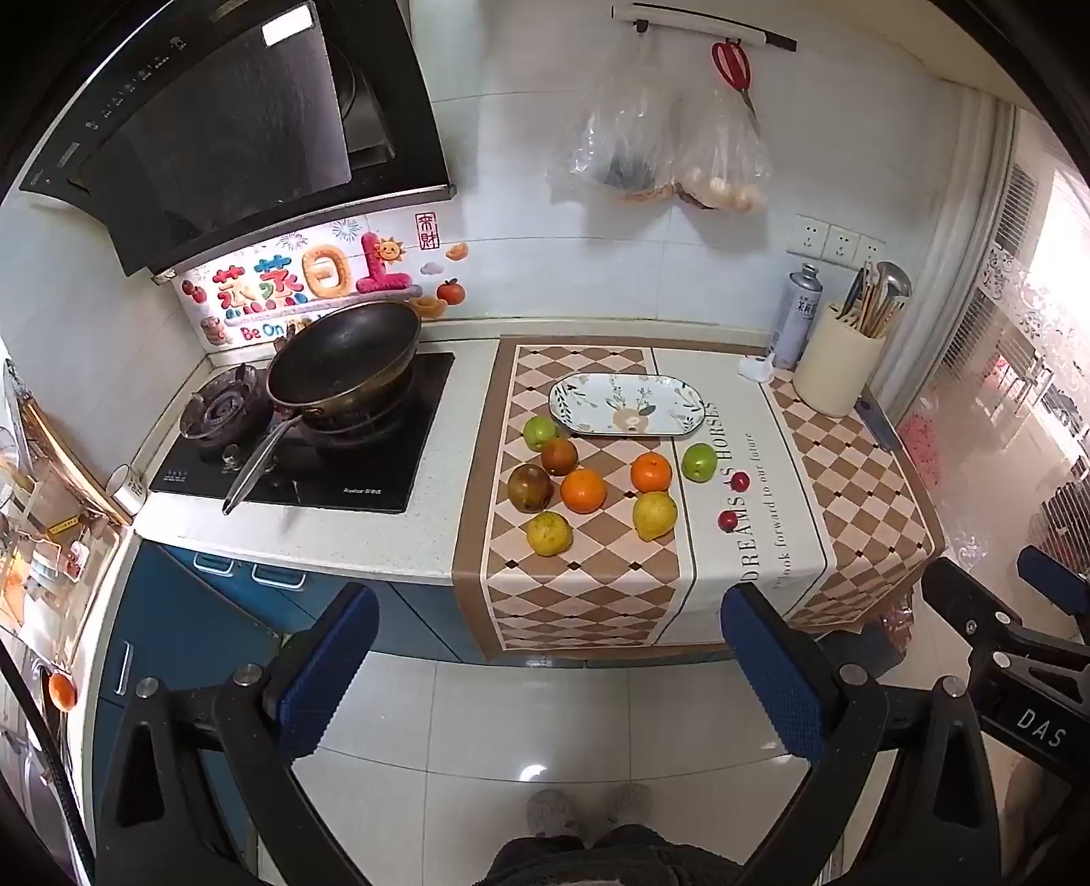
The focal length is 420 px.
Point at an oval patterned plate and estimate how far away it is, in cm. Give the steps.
Pixel: (687, 396)
Edges: (548, 405), (704, 405)
Span in pixels = 704 − 548 = 156 px
True span ≈ 28.1 cm
Depth = focal length × true span / span in pixels = 420 × 28.1 / 156 = 75.7 cm
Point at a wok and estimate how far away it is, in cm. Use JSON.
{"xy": [344, 362], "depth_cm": 75.3}
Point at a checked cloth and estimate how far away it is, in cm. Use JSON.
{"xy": [587, 585], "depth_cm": 54.1}
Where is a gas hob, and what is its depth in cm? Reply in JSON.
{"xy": [300, 471], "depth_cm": 66.0}
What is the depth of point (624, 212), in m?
0.676
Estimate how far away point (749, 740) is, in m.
0.957
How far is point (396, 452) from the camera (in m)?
0.682
